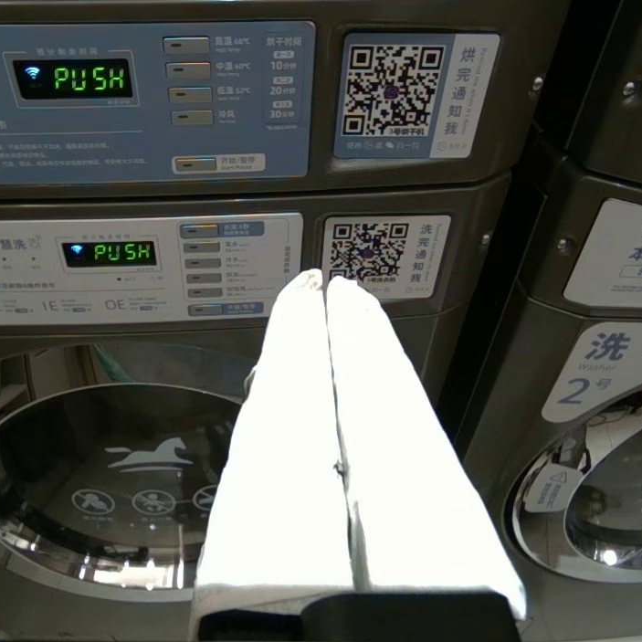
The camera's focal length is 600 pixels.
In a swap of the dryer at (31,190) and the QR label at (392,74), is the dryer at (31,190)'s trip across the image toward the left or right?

Right

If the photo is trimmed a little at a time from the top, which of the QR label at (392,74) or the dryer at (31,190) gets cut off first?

The QR label

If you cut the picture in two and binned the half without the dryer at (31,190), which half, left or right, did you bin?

Right

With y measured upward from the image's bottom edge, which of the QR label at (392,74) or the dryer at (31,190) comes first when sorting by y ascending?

The dryer

